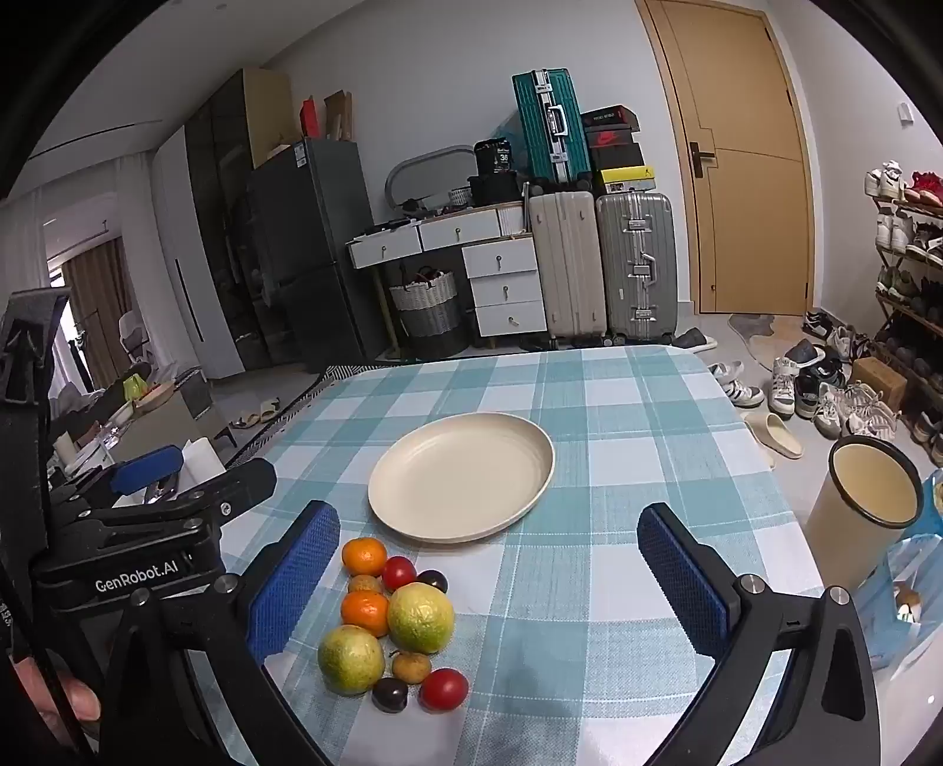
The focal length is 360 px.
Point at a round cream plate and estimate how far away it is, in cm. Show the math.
Position in the image: (463, 477)
Edges: (369, 498), (554, 457)
Span in pixels = sqrt((554 - 369)**2 + (498 - 457)**2) = 189 px
Physical span ~ 18.1 cm
Distance from the camera = focal length * physical span / span in pixels = 360 * 18.1 / 189 = 34.5 cm
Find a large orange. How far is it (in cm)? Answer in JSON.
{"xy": [365, 554], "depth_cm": 25.5}
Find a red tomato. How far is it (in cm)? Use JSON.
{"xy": [443, 690], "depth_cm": 15.9}
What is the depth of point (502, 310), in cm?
168.4
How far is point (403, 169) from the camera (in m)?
1.668
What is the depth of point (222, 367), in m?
2.208
